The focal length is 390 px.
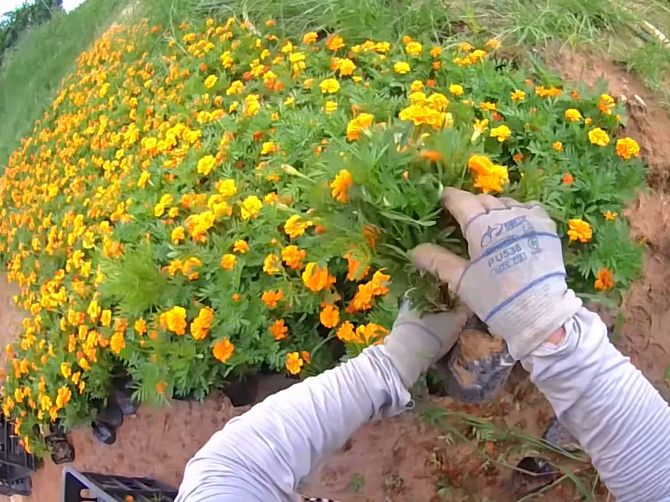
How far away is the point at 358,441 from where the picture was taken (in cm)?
67.9

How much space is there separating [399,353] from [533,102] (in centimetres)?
54.6

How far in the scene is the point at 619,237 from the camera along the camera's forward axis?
40.6cm

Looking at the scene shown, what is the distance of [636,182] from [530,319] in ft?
1.430

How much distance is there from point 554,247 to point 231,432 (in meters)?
0.312

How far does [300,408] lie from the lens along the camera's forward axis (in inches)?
12.85

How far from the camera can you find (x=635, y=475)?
18.8 centimetres

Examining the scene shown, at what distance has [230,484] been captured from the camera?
25.9 centimetres

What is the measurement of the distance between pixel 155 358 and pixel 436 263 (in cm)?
52.8

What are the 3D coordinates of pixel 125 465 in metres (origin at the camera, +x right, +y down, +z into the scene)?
(-0.638, 0.557, 0.851)

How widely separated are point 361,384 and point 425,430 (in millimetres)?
392

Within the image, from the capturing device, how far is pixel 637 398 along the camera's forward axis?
199mm

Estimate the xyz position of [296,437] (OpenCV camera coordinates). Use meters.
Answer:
(-0.040, 0.159, 0.307)

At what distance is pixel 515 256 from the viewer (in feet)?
0.779

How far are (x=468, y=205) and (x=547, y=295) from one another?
0.086m

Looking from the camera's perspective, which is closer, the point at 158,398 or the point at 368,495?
the point at 368,495

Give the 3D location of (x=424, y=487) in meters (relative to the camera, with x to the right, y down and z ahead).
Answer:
(0.143, 0.422, 0.581)

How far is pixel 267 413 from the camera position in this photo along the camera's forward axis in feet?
1.066

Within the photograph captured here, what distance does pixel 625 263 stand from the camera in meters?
0.395
